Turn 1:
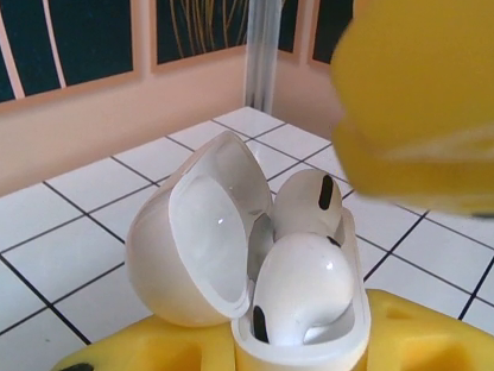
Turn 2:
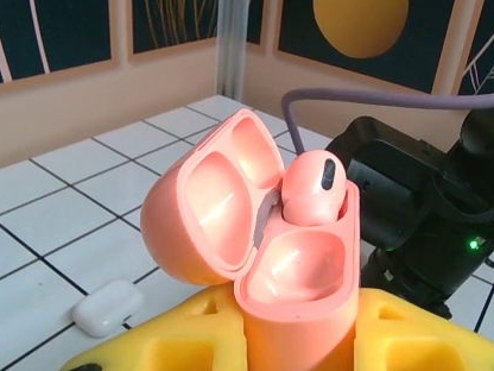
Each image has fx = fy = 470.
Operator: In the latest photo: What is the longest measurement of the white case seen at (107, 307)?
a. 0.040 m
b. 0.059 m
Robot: b. 0.059 m
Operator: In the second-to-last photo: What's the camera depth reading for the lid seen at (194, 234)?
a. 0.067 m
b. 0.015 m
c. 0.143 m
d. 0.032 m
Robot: a. 0.067 m
